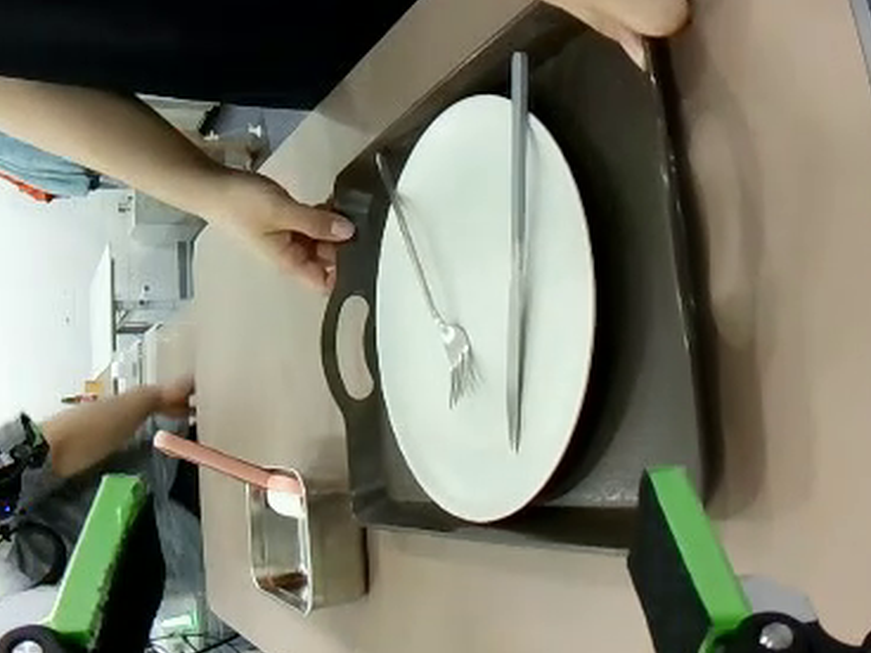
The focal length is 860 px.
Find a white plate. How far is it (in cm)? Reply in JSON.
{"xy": [455, 178], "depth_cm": 54.9}
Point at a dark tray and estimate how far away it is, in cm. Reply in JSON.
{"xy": [609, 110], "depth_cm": 43.6}
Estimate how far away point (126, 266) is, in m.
4.28
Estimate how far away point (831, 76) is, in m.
0.31
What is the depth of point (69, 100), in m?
0.70
